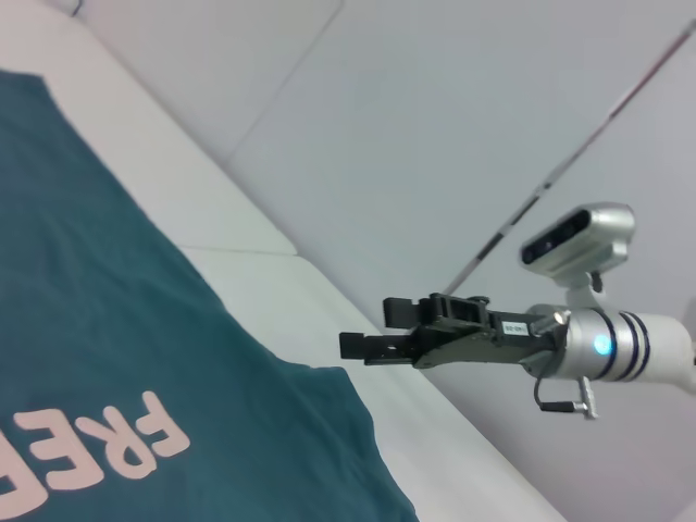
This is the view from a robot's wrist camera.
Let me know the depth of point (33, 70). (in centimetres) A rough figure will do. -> Depth: 79 centimetres.
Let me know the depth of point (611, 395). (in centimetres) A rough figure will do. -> Depth: 82 centimetres.
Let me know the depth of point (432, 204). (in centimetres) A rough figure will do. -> Depth: 89 centimetres.
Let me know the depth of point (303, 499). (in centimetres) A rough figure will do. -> Depth: 47 centimetres.
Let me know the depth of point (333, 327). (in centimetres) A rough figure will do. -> Depth: 80 centimetres.
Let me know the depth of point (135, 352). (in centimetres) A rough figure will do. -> Depth: 48 centimetres.
